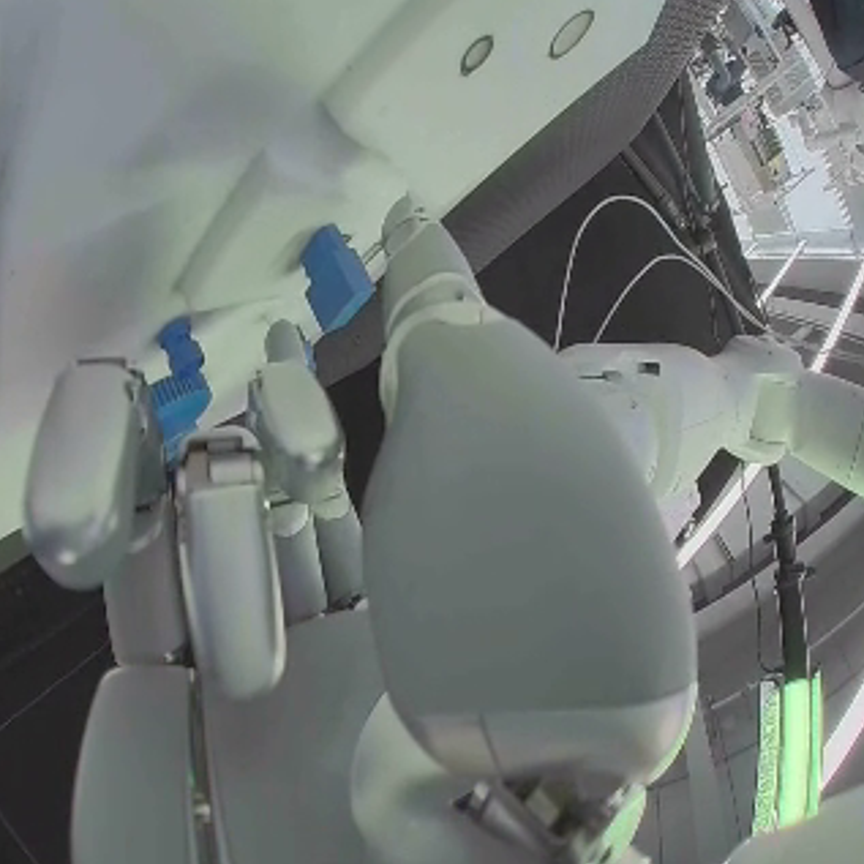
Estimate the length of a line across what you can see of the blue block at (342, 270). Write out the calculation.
Physical size ≈ 2.1 cm
Edges: (310, 287), (361, 262)
Size in the image = sqrt((361 - 310)^2 + (287 - 262)^2) = 57 px
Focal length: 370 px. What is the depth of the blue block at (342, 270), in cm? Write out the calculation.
Distance = focal length * physical size / size in the image = 370 * 2.1 / 57 = 13.6 cm
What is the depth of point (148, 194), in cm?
6.9
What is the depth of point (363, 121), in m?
0.092
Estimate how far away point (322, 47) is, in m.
0.069
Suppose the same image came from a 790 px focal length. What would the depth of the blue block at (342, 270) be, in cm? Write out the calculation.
Distance = focal length * physical size / size in the image = 790 * 2.1 / 57 = 29.1 cm
